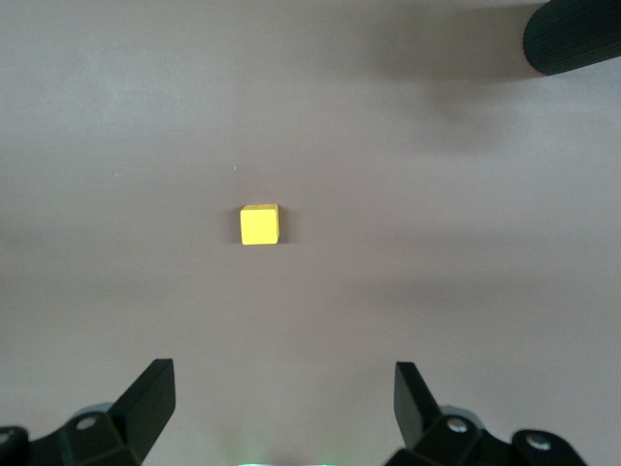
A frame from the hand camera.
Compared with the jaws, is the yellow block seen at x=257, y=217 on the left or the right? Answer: Left
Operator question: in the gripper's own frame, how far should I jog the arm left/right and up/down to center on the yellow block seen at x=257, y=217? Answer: Left: 0.061 m, up: 0.041 m
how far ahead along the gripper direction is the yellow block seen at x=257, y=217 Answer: 0.359 m
